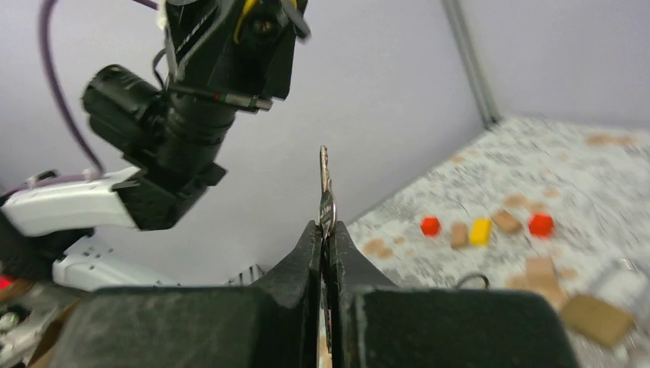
Operator: What depth would a depth sensor at the camera report for point (x=592, y=231)? Measure in millimeters. Leave out the unit.
Robot: 447
Operator: What's the depth of point (x=280, y=179) in this frame? Measure in millimeters. Leave out the unit.
Robot: 790
Operator: Point (x=100, y=246) — depth? Measure in millimeters. Leave out the unit.
Robot: 462
Operator: How far from the camera would you say point (x=316, y=80) is? Measure in millimeters. Leave out the unit.
Robot: 747
Operator: Let me check the distance from point (x=592, y=231) to point (x=124, y=24). Measure in millimeters. Leave out the unit.
Robot: 842
Operator: Estimate the camera's range to point (x=402, y=140). Measure in millimeters. Leave out the unit.
Robot: 853
Operator: Which is further into the scene, point (x=124, y=24) or point (x=127, y=78)?
Robot: point (x=124, y=24)
Operator: How far does point (x=402, y=140) sit from point (x=316, y=80)? Measure in millimeters. Leave out the unit.
Robot: 271
